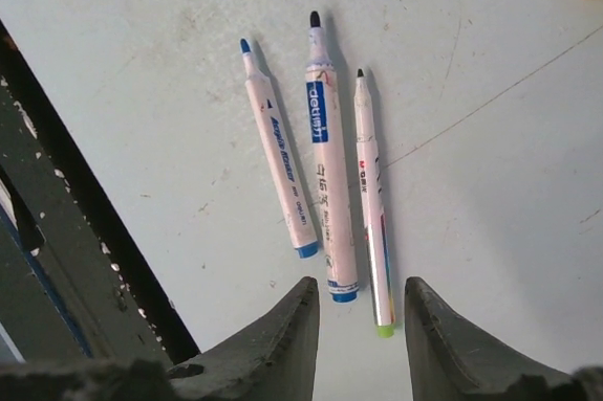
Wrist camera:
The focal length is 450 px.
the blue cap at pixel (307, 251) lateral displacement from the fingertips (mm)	left 27
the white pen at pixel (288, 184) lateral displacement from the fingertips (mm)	left 36
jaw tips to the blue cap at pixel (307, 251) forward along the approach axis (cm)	5.9
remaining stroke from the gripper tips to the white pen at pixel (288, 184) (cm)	8.1
